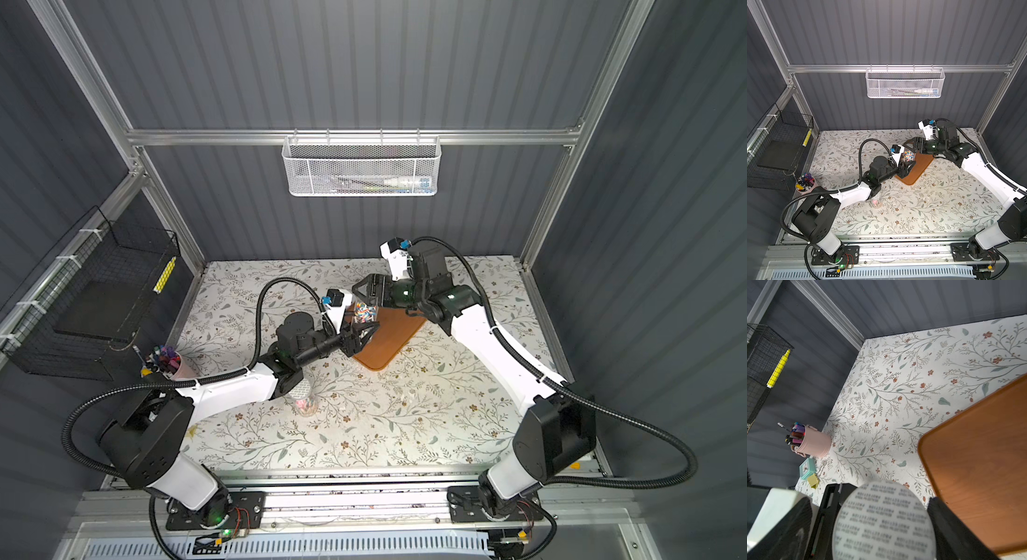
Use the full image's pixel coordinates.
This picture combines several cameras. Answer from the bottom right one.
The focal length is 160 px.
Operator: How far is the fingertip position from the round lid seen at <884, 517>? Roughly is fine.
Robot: 19 millimetres
